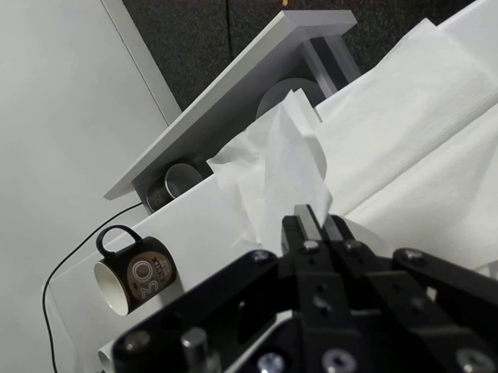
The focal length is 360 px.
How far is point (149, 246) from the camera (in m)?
0.542
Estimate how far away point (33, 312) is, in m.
1.121
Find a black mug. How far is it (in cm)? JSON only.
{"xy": [135, 271], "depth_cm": 50.4}
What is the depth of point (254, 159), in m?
0.364
